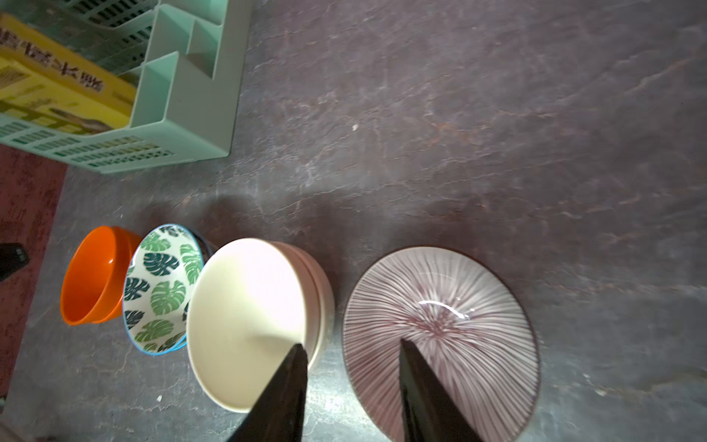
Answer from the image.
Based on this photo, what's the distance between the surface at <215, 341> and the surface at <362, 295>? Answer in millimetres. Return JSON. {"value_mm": 135}
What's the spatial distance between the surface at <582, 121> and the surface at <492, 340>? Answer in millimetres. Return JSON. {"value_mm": 182}
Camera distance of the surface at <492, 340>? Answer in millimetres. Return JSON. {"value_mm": 164}
